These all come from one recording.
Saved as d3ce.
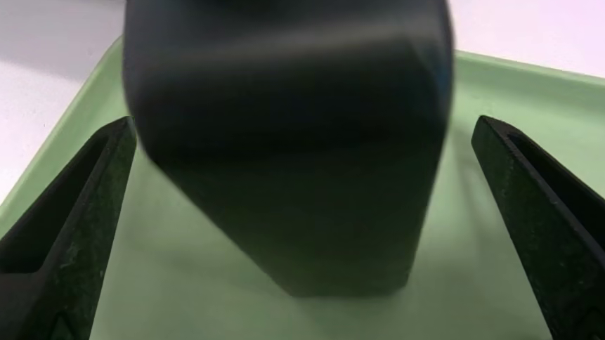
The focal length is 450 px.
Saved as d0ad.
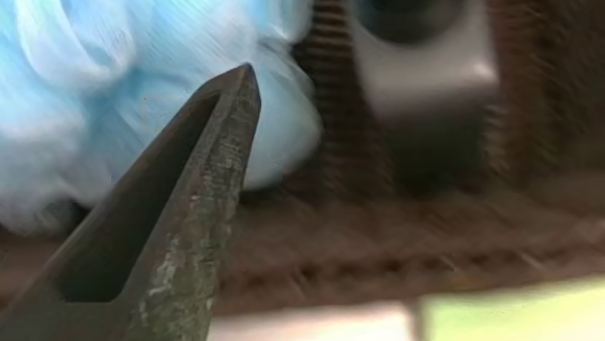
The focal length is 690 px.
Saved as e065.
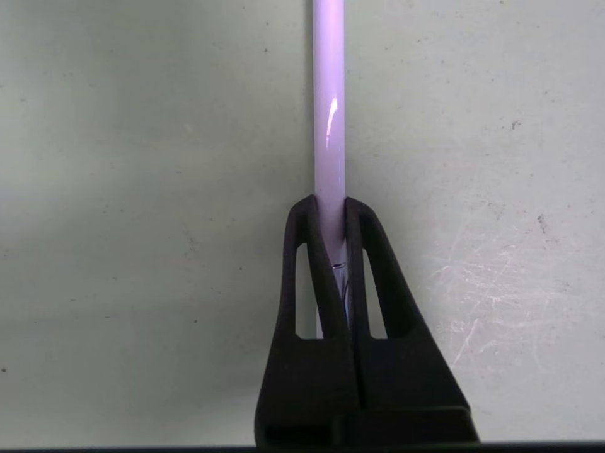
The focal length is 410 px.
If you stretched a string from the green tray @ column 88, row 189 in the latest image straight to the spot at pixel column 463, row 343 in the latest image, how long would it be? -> Around 5 in.
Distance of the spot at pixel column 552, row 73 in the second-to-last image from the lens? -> Around 11 in.
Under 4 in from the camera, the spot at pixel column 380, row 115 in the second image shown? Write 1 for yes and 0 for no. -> 0
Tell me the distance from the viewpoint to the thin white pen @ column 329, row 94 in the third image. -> Around 5 in.
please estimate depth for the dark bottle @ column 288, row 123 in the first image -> Around 2 in.
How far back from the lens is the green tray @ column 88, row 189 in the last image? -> Around 5 in.
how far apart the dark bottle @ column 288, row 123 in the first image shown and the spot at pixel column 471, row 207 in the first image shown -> Around 4 in.
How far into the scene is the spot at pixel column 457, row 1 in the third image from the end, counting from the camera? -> Around 7 in.
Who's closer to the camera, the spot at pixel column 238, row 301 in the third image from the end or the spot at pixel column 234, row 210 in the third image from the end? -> The spot at pixel column 234, row 210 in the third image from the end.
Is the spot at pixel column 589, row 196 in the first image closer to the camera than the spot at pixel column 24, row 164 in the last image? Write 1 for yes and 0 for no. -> 1
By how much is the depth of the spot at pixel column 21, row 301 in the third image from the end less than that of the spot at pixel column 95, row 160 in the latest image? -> 2 in.
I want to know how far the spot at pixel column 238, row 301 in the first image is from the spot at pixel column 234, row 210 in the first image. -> Around 3 in.
